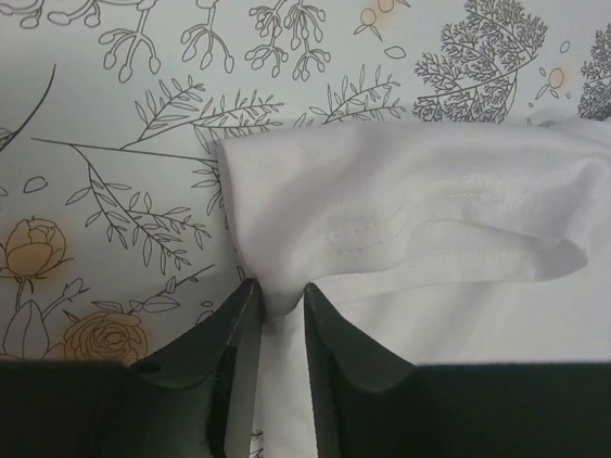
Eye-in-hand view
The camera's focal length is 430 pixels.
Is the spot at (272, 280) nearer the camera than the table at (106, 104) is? no
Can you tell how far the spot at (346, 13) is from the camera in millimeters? 152 millimeters from the camera.
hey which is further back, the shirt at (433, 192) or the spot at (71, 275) It's the shirt at (433, 192).
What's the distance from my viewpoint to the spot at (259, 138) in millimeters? The camera is 142 millimeters from the spot at (259, 138).
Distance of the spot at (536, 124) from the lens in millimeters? Roughly 200 millimeters.
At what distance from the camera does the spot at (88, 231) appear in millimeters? 131 millimeters, roughly.
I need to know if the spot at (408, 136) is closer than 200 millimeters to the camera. yes
